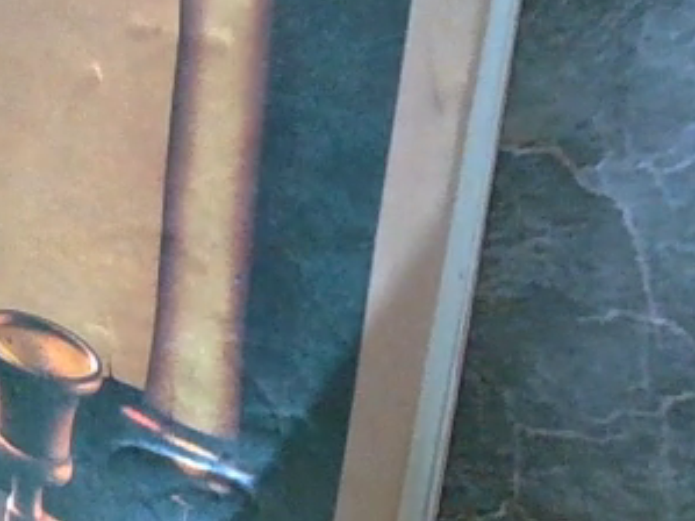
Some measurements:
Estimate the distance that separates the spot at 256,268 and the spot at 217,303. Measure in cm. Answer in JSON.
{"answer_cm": 0.6}
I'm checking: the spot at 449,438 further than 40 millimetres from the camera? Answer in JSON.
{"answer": true}
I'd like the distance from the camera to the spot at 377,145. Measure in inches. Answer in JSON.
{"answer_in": 3.1}
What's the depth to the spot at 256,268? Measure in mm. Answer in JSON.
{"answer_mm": 84}
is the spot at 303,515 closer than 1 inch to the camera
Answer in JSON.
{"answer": false}
